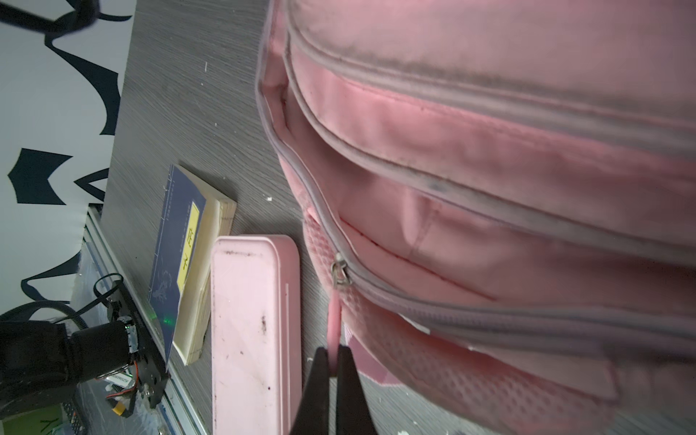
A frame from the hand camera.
1. State how much farther from the camera the spot at (162, 87) is than the spot at (226, 280). Roughly is fine. Spell it out.
thirteen centimetres
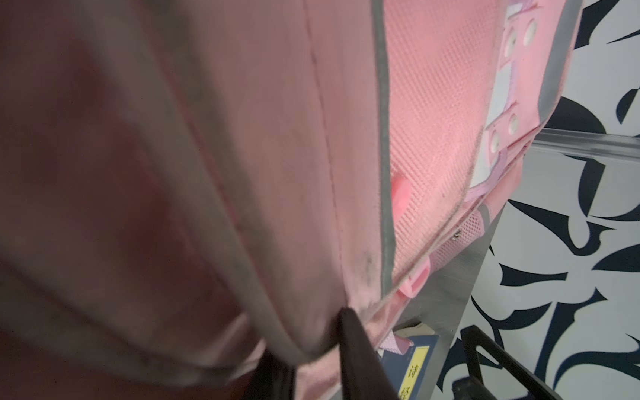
2. State how much farther from the camera the spot at (527, 241) is than the spot at (253, 394). Roughly is fine. Spell it out.
fifty centimetres
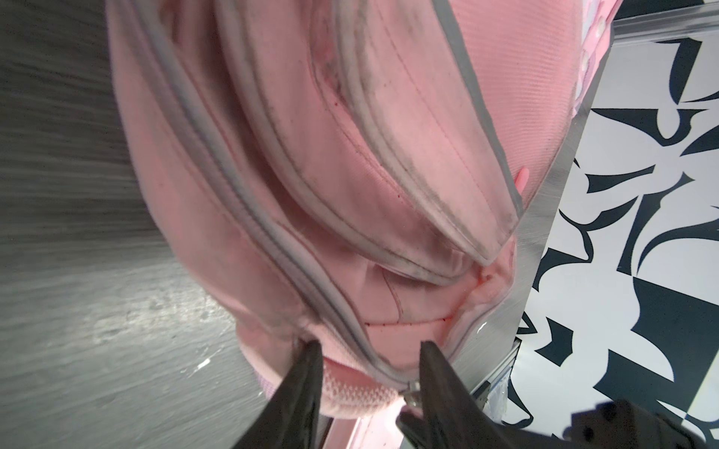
3. State how much farther from the camera the spot at (627, 299) is than the spot at (100, 286). Roughly is fine. Spell it out.
forty-six centimetres
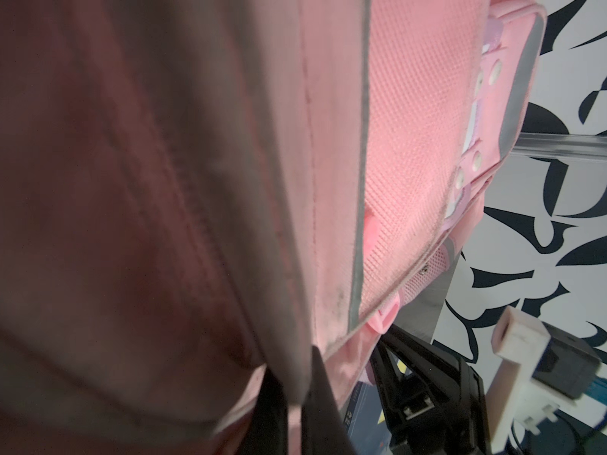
4. State how much farther from the camera the spot at (494, 196) is than the spot at (416, 175). Roughly is fine. Spell it out.
fifty-one centimetres
